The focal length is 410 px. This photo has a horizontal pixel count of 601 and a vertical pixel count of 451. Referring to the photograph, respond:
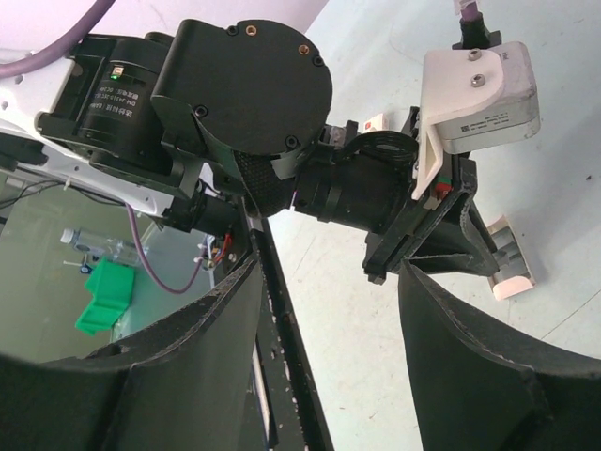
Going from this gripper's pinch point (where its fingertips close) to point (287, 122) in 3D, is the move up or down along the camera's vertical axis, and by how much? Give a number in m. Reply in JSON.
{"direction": "up", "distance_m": 0.057}

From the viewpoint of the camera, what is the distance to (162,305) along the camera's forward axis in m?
0.84

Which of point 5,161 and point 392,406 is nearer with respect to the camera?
point 392,406

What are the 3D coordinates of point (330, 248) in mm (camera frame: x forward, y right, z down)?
(495, 37, 28)

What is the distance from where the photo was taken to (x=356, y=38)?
1.992 ft

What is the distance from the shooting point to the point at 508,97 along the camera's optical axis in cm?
15.4

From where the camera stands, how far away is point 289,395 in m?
0.46

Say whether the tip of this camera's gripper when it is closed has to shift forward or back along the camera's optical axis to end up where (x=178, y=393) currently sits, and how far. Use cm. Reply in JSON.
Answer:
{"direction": "back", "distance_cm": 7.9}

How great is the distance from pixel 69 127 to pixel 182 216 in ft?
1.33

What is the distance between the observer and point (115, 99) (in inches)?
8.71

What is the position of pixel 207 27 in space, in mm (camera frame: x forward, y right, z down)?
(160, -36, -77)

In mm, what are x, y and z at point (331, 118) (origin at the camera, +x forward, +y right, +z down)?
(589, 45, -155)

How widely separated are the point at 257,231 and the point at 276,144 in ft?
1.61

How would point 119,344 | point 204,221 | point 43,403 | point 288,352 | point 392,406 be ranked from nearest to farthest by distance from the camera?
1. point 43,403
2. point 119,344
3. point 392,406
4. point 288,352
5. point 204,221

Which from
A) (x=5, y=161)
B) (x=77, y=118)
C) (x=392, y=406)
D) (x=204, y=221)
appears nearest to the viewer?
(x=77, y=118)

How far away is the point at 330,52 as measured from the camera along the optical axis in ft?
2.17

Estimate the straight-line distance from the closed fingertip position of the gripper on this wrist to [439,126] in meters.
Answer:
0.08

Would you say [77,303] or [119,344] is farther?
[77,303]

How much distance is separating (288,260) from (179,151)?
35.8 cm

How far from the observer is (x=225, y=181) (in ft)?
0.76

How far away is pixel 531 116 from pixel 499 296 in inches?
6.92

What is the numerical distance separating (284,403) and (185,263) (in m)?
0.43

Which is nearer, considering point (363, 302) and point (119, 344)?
point (119, 344)

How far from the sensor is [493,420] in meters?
0.06

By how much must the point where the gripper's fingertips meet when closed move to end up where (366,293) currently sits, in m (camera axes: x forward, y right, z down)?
(0.273, 0.060, 0.055)

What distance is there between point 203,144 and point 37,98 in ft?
0.39

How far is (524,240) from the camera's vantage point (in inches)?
12.15
